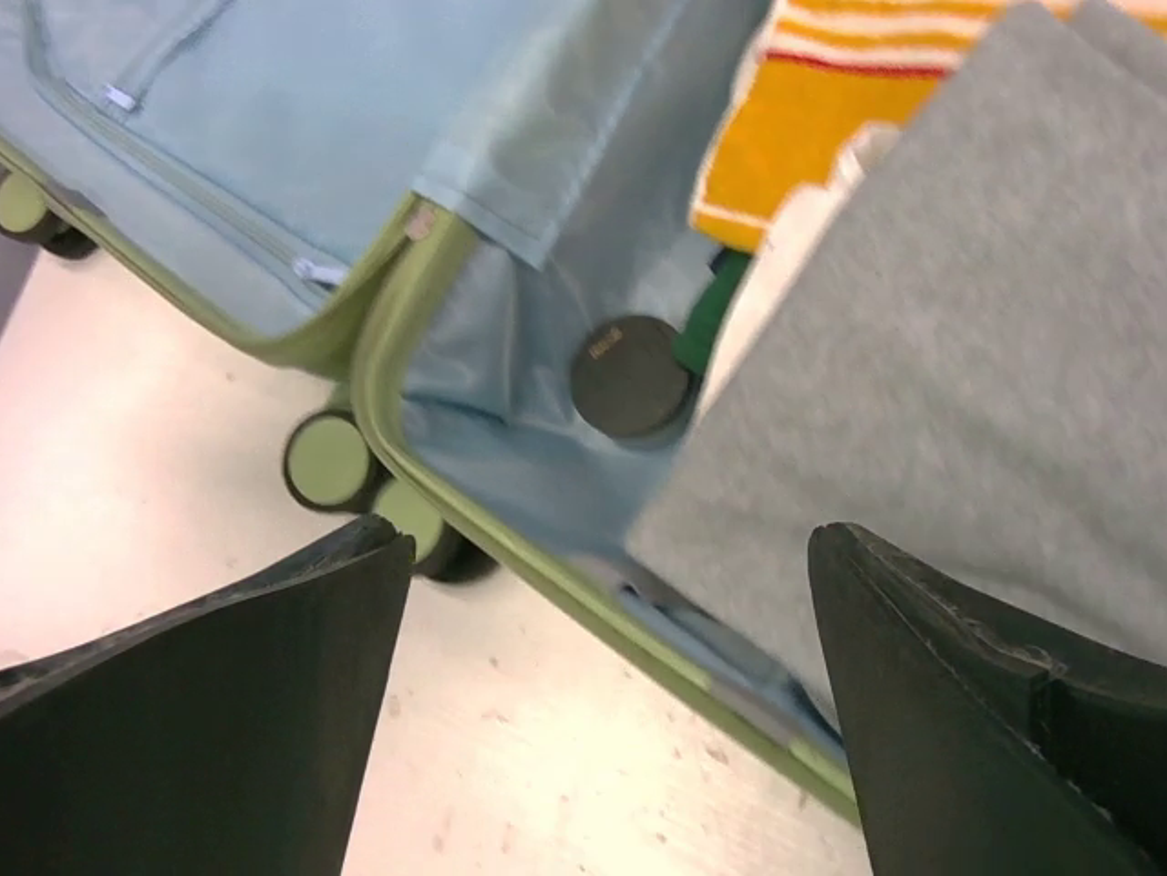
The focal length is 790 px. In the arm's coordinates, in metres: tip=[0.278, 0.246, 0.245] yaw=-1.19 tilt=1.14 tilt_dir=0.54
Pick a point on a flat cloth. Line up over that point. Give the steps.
Flat cloth: at (1094, 365)
Where the gripper would land: (750, 581)
Error right in the image ≈ 0.118 m
Error up in the image ≈ 0.065 m
Image right, in the arm's axes = (cos(yaw), sin(yaw)) = (cos(-1.19), sin(-1.19)) = (0.372, -0.928)
Image up, in the arm's axes = (-sin(yaw), cos(yaw)) = (0.928, 0.372)
Move = error right · image right + error up · image up = 0.118 · (0.372, -0.928) + 0.065 · (0.928, 0.372) = (0.104, -0.085) m
New position = tip + move = (0.278, 0.246) + (0.104, -0.085) = (0.382, 0.161) m
Length of the move = √(0.104² + (-0.085)²) = 0.134 m
Lined up before the move (within 0.02 m)? 0.134 ≥ 0.02, so no
